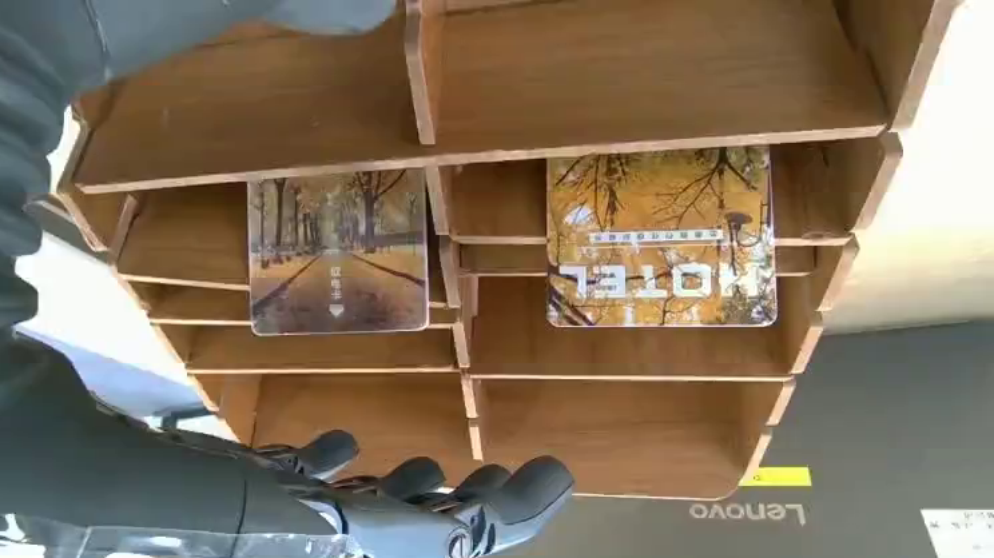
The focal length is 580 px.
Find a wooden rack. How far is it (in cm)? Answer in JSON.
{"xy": [488, 86], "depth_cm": 14.8}
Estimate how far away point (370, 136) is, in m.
0.149
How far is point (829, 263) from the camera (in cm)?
15.3
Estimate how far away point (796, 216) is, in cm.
14.9
